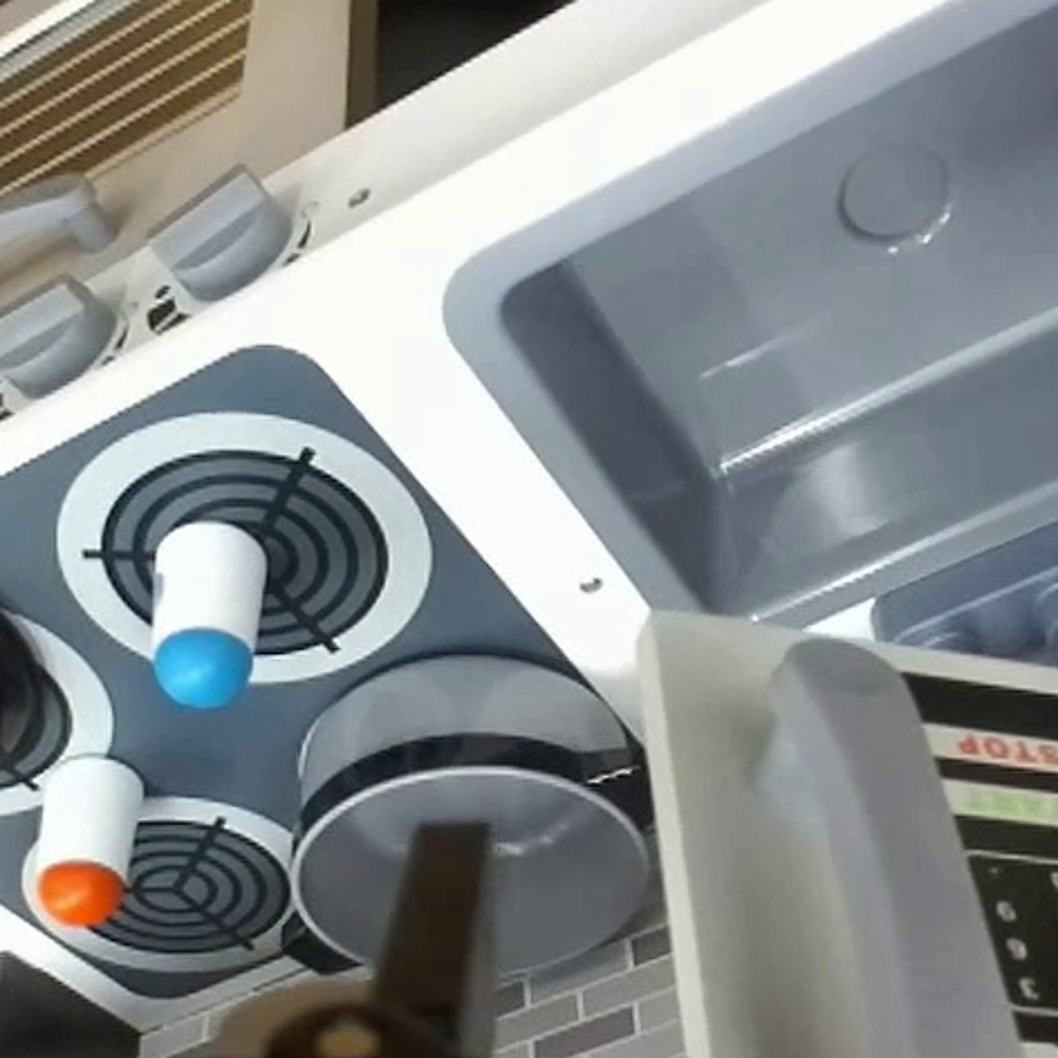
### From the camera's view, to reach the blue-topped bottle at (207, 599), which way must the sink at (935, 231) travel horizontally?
Left

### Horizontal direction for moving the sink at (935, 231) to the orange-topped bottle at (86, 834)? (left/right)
Left

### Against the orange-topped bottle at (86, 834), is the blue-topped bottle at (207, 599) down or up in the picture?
Up

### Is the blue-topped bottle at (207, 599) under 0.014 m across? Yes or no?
No

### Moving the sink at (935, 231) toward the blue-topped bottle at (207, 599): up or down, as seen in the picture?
Down

